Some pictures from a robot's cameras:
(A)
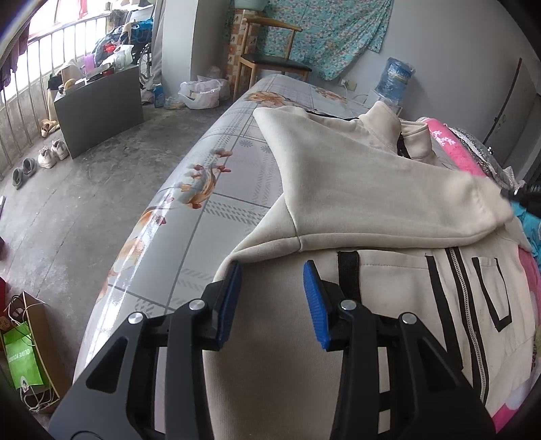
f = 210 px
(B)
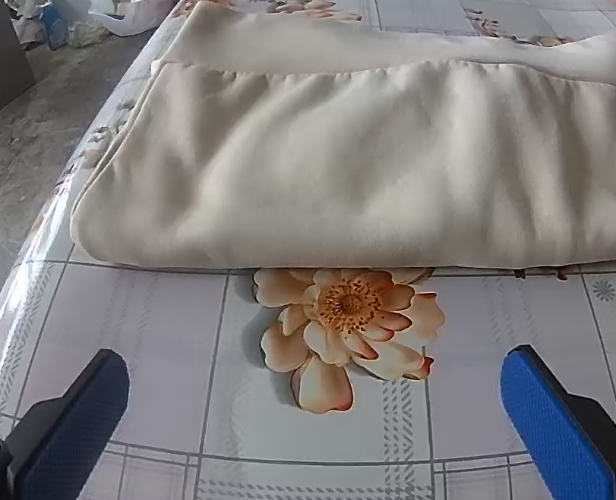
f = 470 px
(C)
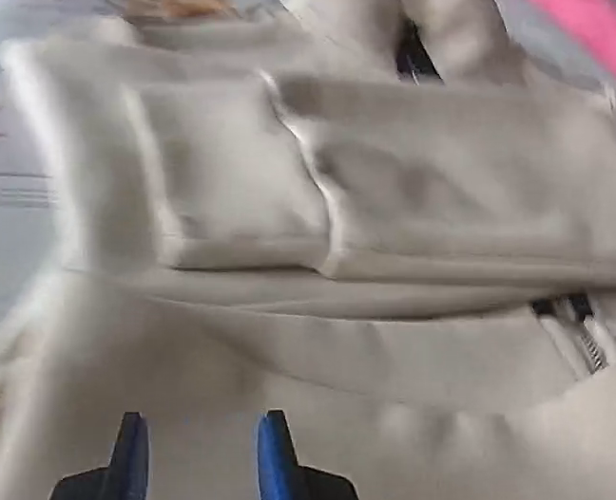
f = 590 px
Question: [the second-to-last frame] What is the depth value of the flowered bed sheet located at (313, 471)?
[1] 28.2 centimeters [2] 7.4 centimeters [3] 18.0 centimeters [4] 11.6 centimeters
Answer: 3

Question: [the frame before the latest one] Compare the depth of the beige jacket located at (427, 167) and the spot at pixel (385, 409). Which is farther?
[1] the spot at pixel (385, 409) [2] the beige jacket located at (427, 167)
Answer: 2

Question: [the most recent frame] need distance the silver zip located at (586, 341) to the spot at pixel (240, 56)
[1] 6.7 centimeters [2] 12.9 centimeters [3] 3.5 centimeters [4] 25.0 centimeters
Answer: 4

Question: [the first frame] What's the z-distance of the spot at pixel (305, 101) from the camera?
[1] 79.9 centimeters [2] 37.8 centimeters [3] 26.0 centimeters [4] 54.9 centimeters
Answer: 2

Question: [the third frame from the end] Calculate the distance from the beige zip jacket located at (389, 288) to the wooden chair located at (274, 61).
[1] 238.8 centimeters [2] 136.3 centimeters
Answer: 2

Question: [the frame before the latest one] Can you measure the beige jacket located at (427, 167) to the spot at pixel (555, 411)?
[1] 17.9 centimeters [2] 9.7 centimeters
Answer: 1

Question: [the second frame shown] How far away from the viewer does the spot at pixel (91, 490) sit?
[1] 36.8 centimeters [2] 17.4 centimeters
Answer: 2

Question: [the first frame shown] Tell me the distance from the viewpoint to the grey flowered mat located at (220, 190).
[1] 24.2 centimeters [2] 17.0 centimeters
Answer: 2

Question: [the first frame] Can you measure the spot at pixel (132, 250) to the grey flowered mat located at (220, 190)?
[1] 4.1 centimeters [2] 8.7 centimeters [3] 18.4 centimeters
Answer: 2

